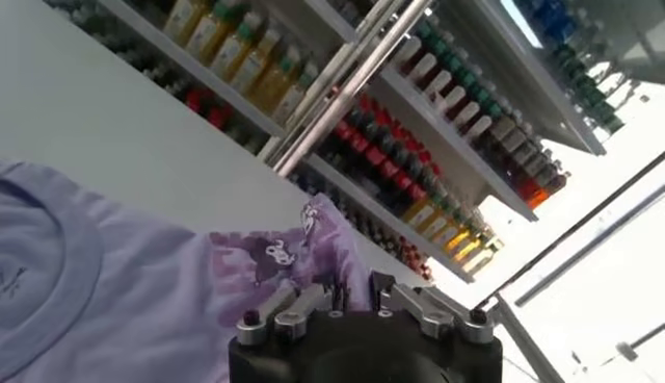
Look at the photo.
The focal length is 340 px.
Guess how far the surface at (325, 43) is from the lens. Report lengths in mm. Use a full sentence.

In this image, the depth of the surface at (325, 43) is roughly 1265 millimetres.

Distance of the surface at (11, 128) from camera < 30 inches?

yes

